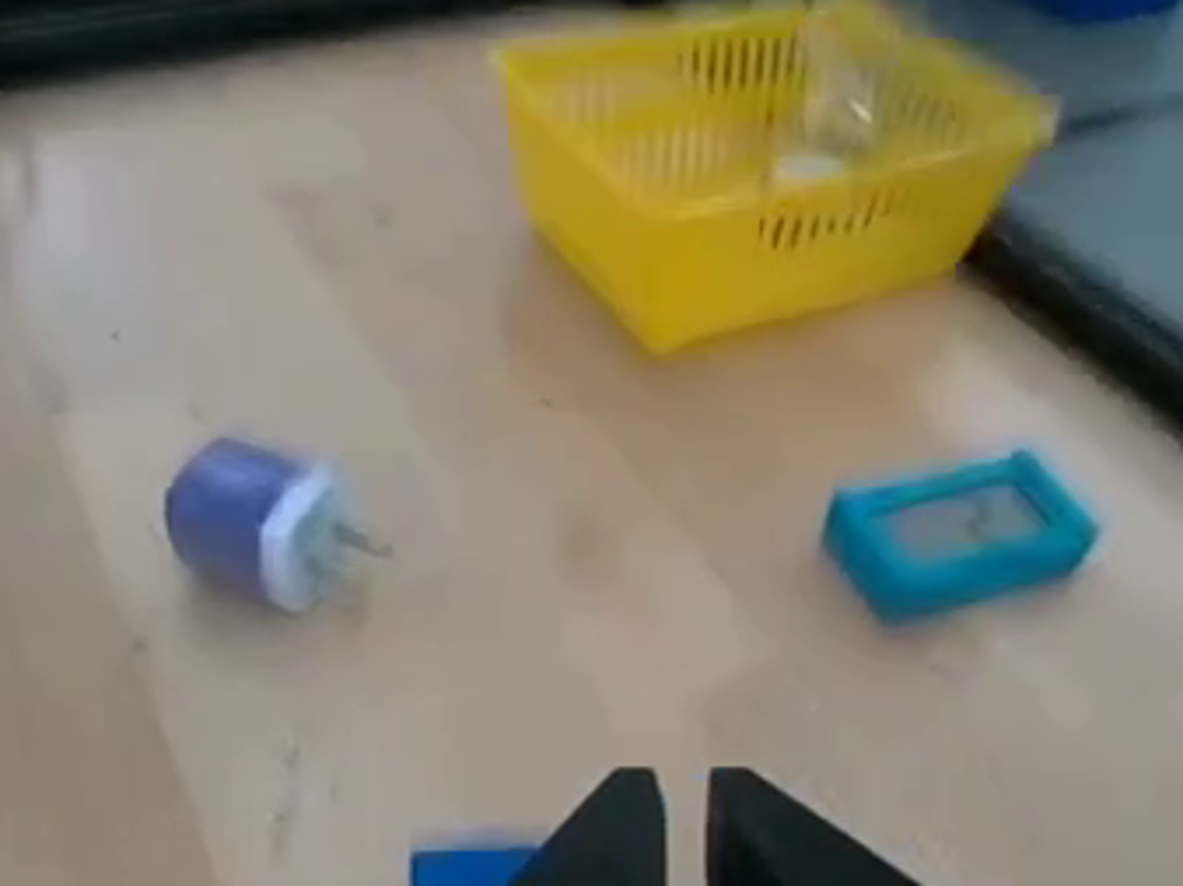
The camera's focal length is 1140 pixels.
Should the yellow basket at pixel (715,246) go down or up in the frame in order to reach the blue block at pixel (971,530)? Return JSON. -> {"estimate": "down"}
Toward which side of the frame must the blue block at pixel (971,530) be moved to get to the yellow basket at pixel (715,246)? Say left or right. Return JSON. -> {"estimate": "left"}
